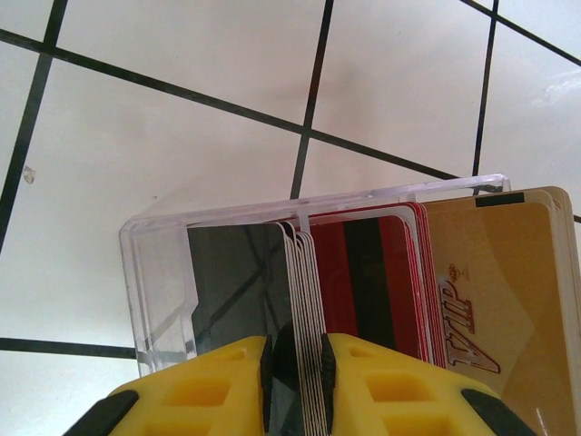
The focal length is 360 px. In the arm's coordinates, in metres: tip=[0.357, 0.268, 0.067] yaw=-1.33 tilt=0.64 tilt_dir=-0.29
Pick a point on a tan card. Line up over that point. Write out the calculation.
Tan card: at (490, 301)
Spot straight below the gripper: (298, 354)
Error right in the image: about 0.064 m
Error up in the image: about 0.010 m
Image right, in the arm's axes = (cos(yaw), sin(yaw)) = (cos(-1.33), sin(-1.33)) = (0.238, -0.971)
Image up, in the arm's axes = (-sin(yaw), cos(yaw)) = (0.971, 0.238)
Move = error right * image right + error up * image up = 0.064 * (0.238, -0.971) + 0.010 * (0.971, 0.238) = (0.025, -0.060) m
Goal = tip + move = (0.357, 0.268) + (0.025, -0.060) = (0.382, 0.208) m
Length of the move = sqrt(0.025^2 + (-0.060)^2) = 0.065 m
Already lined up (within 0.02 m)? 0.065 >= 0.02, so no
